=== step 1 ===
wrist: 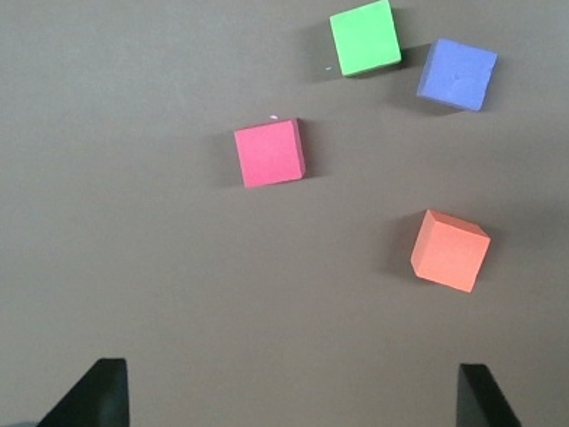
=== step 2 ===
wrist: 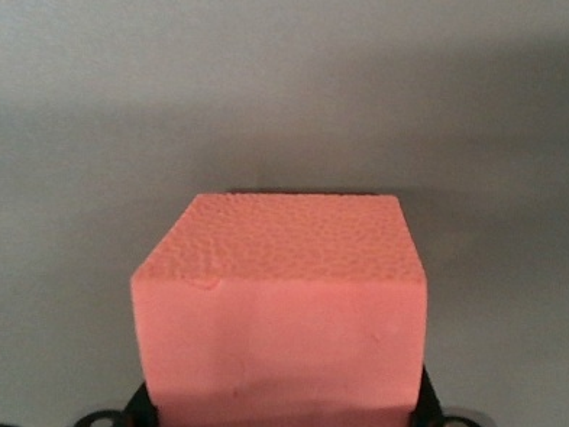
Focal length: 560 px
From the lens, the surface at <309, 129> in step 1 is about 62 centimeters away.
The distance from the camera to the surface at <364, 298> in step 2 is 11 centimeters.
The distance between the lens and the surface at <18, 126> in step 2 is 17 centimeters.
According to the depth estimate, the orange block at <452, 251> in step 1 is 57 centimeters from the camera.
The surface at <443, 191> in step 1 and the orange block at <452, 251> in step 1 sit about 8 centimeters from each other.
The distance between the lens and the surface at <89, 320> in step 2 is 19 centimeters.
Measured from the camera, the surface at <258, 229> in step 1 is 65 centimeters away.
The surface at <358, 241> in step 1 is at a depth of 64 centimeters.
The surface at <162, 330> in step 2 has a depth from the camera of 11 centimeters.
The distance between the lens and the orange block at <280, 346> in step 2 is 11 centimeters.
